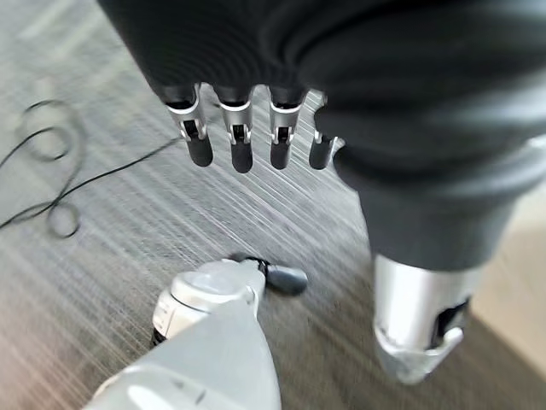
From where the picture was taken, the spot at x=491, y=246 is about 6 centimeters away.
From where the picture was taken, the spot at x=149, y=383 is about 22 centimeters away.
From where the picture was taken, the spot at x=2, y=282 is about 67 centimeters away.
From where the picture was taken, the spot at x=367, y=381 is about 57 centimeters away.
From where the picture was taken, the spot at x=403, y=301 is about 12 centimeters away.
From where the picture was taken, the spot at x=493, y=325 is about 58 centimeters away.
